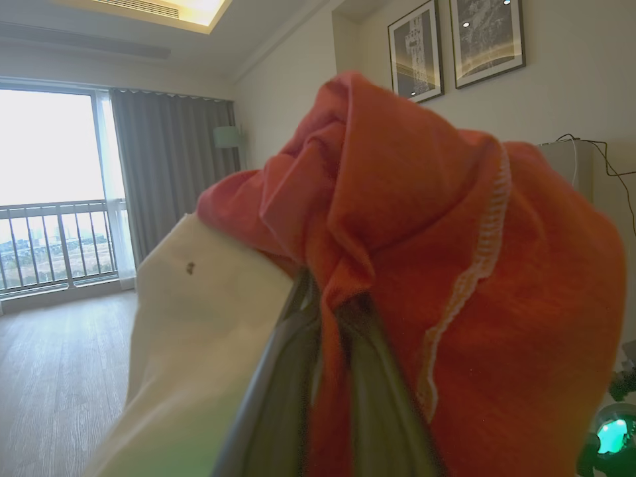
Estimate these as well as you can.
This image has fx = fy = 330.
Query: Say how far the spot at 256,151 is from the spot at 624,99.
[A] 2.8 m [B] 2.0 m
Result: [A] 2.8 m
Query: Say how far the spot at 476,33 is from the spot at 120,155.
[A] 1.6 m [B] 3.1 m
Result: [B] 3.1 m
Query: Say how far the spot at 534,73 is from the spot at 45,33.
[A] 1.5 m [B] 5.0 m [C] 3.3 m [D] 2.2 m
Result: [C] 3.3 m
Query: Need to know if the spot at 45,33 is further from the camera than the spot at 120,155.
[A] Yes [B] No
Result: [B] No
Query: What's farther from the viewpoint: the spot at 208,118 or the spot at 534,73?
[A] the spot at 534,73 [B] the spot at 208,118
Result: [B] the spot at 208,118
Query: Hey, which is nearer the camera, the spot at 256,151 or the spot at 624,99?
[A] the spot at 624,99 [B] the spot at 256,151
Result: [A] the spot at 624,99
